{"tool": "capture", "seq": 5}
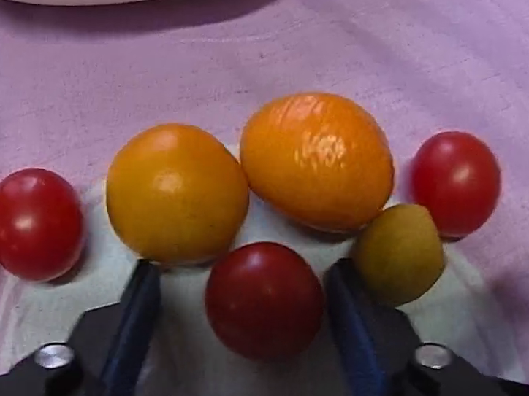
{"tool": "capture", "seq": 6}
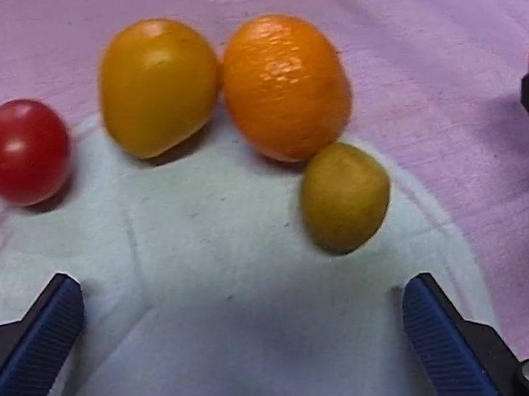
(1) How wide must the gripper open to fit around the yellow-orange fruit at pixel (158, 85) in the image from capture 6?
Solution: It measures about 4 cm.
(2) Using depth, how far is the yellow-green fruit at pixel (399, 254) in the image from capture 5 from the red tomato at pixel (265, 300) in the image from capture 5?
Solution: I get 3 cm.
